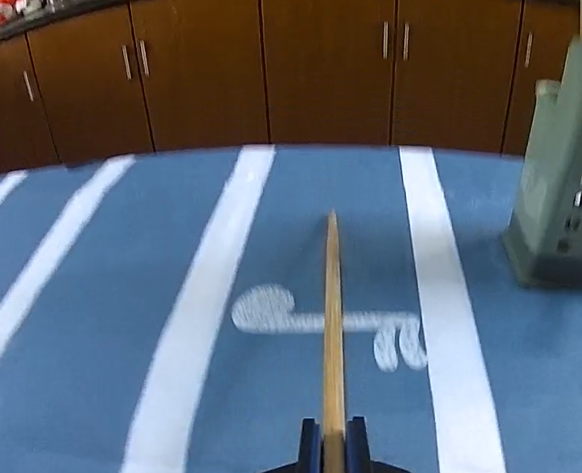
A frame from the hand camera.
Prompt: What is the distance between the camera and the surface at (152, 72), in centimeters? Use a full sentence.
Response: The estimated depth of the surface at (152, 72) from the camera is 132.3 centimeters.

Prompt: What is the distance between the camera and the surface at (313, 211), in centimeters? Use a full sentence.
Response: The estimated depth of the surface at (313, 211) from the camera is 31.5 centimeters.

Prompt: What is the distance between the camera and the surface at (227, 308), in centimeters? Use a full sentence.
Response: The estimated depth of the surface at (227, 308) from the camera is 24.4 centimeters.

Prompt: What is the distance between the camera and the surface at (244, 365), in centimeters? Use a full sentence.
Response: The estimated depth of the surface at (244, 365) from the camera is 21.1 centimeters.

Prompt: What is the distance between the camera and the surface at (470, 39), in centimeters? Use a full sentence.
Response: The estimated depth of the surface at (470, 39) from the camera is 121.5 centimeters.

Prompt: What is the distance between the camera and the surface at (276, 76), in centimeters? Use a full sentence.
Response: The estimated depth of the surface at (276, 76) from the camera is 133.4 centimeters.

